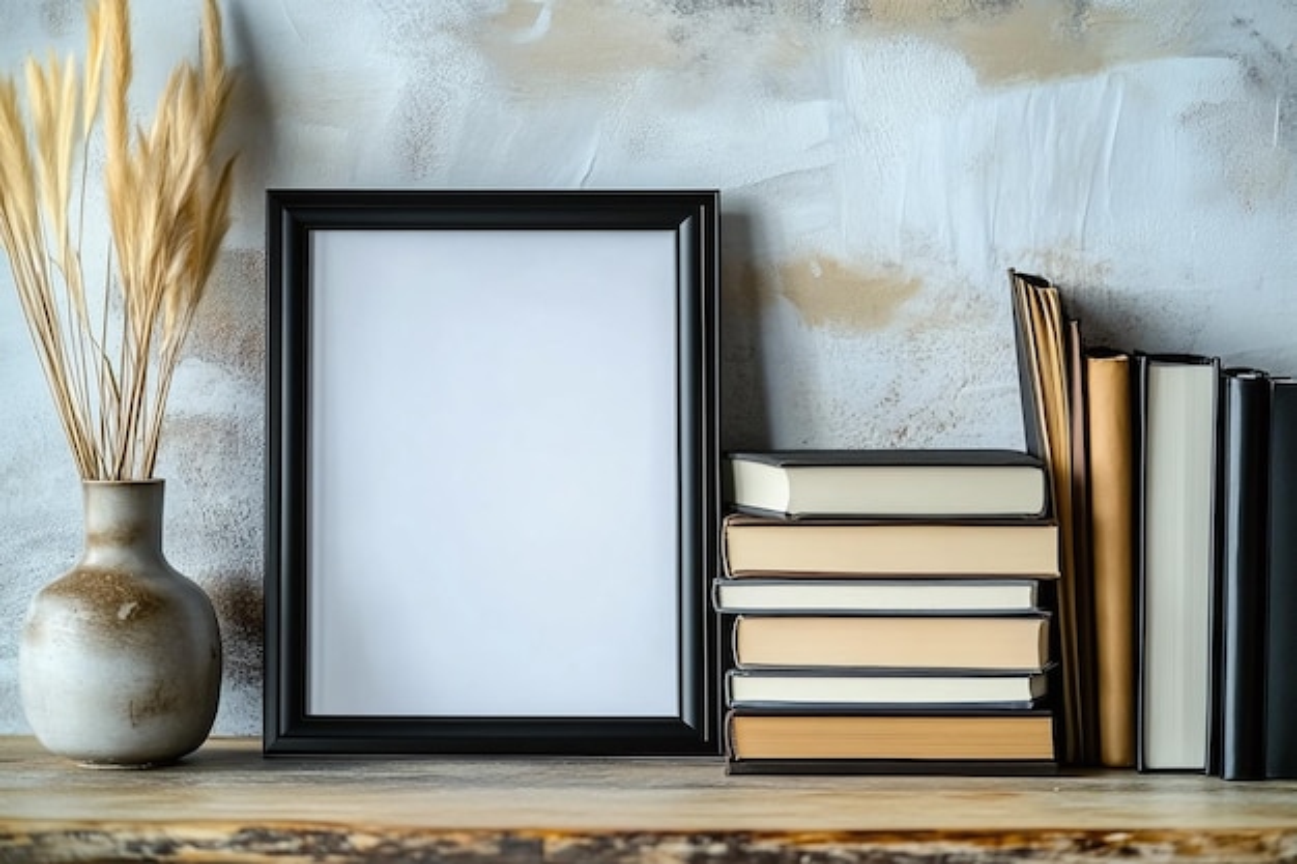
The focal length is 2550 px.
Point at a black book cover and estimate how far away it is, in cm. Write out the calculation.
Location: (1244, 568)
Endpoints: (1244, 369), (1244, 775)
Apparent span = 775 − 369 = 406 px
True span ≈ 20.5 cm
Distance from the camera = focal length × true span ÷ apparent span = 2550 × 20.5 ÷ 406 = 128.8 cm
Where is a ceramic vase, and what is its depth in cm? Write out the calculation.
Location: (121, 643)
Endpoints: (119, 765), (123, 481)
Apparent span = √((123 − 119)² + (765 − 481)²) = 284 px
True span ≈ 14.6 cm
Distance from the camera = focal length × true span ÷ apparent span = 2550 × 14.6 ÷ 284 = 131.1 cm
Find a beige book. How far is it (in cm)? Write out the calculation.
Location: (1111, 552)
Endpoints: (1107, 353), (1115, 767)
Apparent span = √((1115 − 1107)² + (767 − 353)²) = 414 px
True span ≈ 21.4 cm
Distance from the camera = focal length × true span ÷ apparent span = 2550 × 21.4 ÷ 414 = 131.8 cm
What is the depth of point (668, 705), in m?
1.36
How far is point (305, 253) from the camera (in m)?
1.38
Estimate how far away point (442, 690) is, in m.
1.37
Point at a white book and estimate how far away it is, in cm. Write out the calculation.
Location: (1177, 562)
Endpoints: (1173, 769), (1177, 355)
Apparent span = √((1177 − 1173)² + (769 − 355)²) = 414 px
True span ≈ 21.3 cm
Distance from the camera = focal length × true span ÷ apparent span = 2550 × 21.3 ÷ 414 = 131.2 cm
